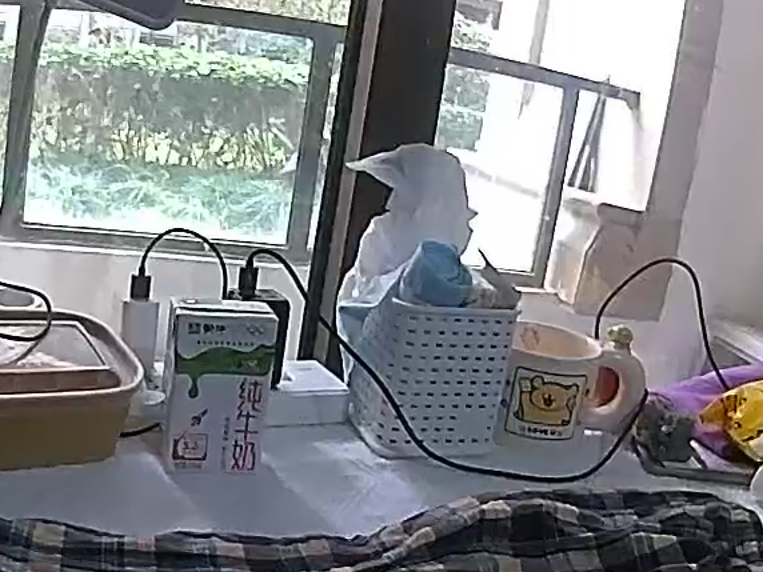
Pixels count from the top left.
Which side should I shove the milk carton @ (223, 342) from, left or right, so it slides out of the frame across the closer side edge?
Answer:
right
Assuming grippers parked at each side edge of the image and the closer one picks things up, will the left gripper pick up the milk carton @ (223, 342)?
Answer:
yes
